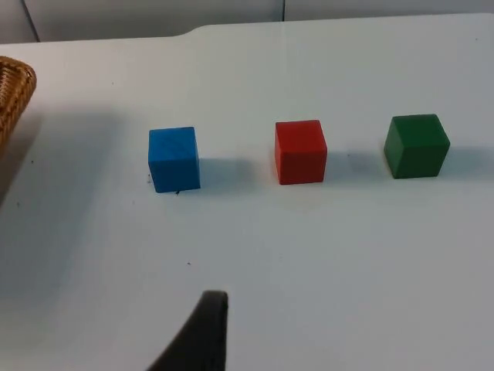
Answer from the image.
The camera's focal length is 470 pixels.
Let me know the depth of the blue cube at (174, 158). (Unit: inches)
Around 18.7 inches.
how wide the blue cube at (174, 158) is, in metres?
Probably around 0.049 metres.
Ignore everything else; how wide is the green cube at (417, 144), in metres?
I'd estimate 0.074 metres.
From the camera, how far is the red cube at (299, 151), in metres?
Around 0.472 metres.
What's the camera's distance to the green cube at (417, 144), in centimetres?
Maybe 47.3 centimetres.
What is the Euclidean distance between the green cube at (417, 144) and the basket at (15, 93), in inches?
Best guess: 16.6 inches.
